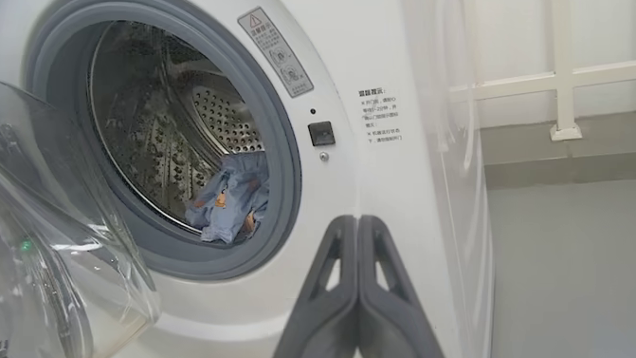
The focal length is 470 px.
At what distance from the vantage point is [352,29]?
0.342 m

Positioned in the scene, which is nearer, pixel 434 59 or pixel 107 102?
pixel 434 59

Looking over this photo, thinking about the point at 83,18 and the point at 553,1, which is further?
the point at 553,1

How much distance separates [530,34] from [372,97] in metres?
0.858

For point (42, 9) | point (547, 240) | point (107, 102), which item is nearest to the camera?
point (42, 9)

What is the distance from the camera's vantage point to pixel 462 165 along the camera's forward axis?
0.511 m

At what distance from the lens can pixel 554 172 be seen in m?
1.038

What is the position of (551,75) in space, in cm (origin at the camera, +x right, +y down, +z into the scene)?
(53.7, -23.8, 102.4)

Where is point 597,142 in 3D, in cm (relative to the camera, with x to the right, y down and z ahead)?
(65.7, -8.4, 104.6)

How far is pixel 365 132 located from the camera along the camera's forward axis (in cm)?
37.6

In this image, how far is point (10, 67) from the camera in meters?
0.500

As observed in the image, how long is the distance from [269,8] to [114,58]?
31.9 centimetres

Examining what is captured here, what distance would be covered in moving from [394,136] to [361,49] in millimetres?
74

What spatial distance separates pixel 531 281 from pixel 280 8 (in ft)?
2.221

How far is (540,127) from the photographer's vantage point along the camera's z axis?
1.141m

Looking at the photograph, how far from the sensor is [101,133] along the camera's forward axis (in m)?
0.597

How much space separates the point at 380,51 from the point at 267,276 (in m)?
0.287

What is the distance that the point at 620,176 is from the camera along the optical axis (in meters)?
1.010

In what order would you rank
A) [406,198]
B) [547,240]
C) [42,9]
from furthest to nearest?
[547,240]
[42,9]
[406,198]

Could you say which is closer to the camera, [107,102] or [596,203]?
[107,102]

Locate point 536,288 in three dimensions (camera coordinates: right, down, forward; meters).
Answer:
(0.378, 0.189, 0.789)

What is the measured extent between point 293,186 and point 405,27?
0.621 feet

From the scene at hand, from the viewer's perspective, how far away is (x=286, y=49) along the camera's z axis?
0.385m
